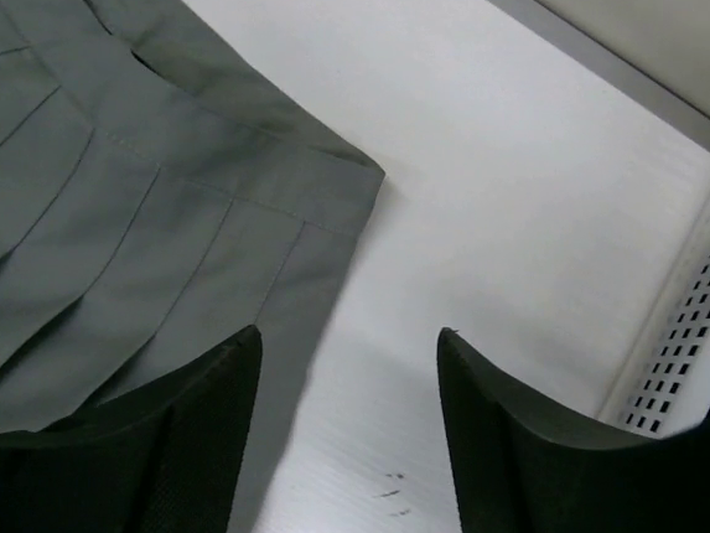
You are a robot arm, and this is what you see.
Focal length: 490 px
the surface at column 560, row 320 depth: 0.30 m
the surface at column 416, row 351 camera distance: 0.29 m
the surface at column 688, row 51 observed depth: 0.30 m
